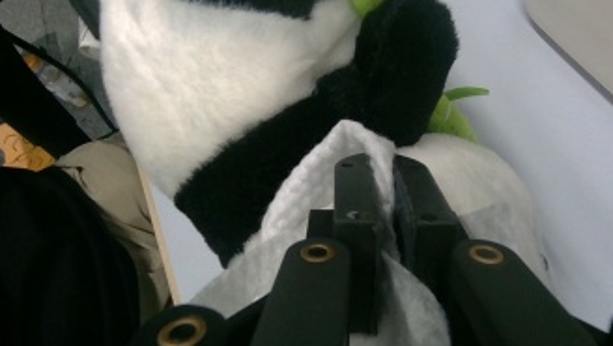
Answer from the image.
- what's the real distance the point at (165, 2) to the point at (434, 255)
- Around 10.6 centimetres
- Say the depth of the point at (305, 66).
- Around 13.0 centimetres
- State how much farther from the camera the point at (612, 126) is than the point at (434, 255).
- Around 14.3 centimetres
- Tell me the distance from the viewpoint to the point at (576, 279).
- Around 20.0 centimetres
